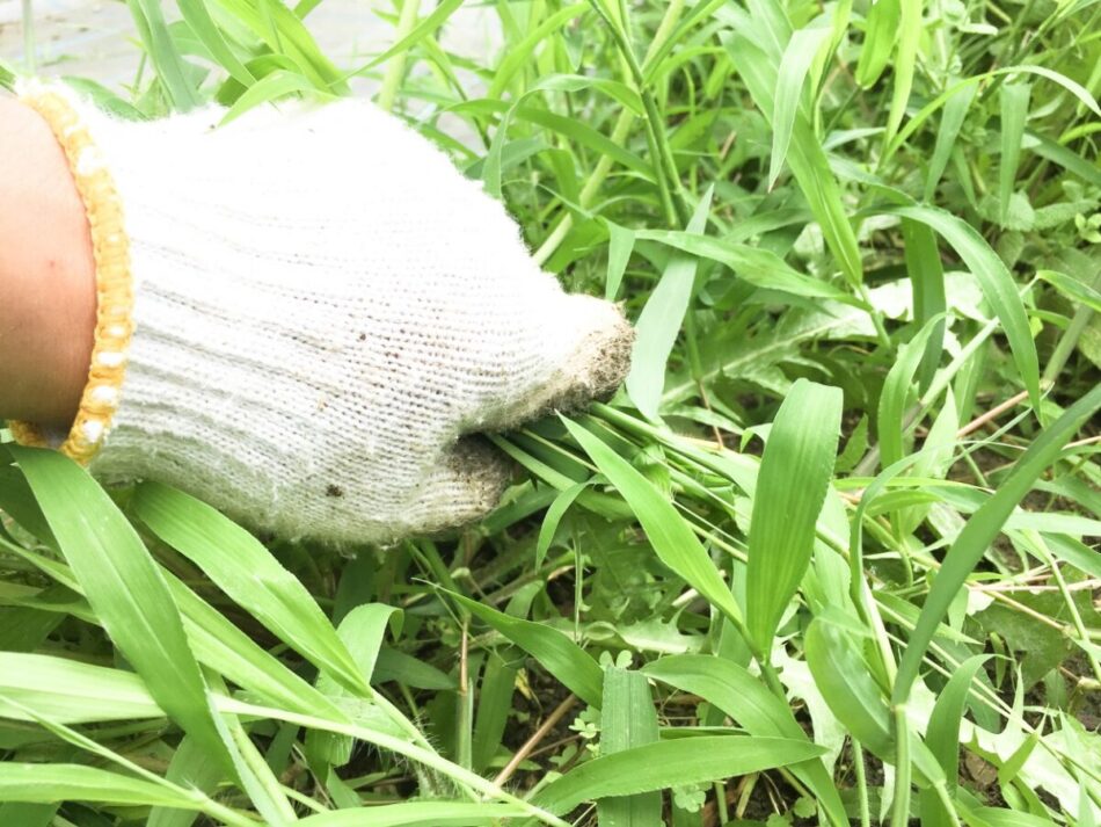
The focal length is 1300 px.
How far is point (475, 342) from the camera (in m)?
0.34
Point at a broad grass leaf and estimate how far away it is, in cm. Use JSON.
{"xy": [123, 589], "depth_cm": 27.8}
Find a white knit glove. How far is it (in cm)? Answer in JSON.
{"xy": [314, 318], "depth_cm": 32.8}
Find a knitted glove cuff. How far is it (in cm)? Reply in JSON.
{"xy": [106, 278], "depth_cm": 30.7}
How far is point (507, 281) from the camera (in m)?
0.35
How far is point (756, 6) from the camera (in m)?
0.41
